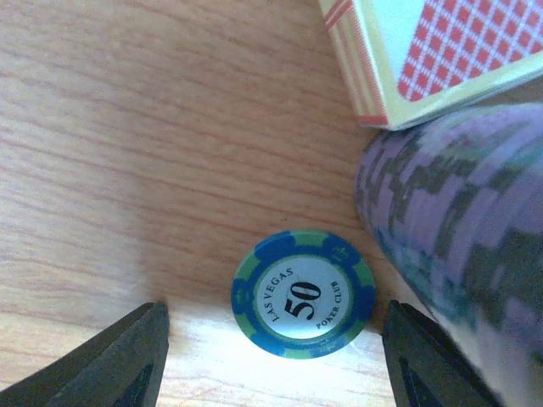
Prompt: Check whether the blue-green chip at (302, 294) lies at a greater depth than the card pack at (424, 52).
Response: yes

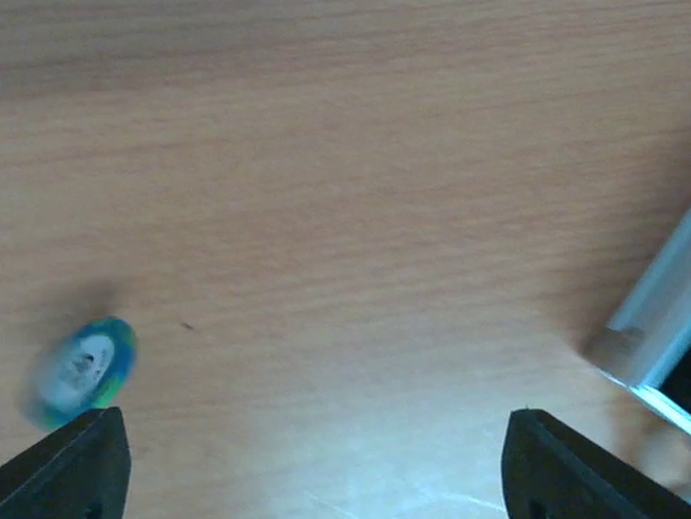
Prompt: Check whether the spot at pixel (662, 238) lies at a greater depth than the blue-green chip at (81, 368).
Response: yes

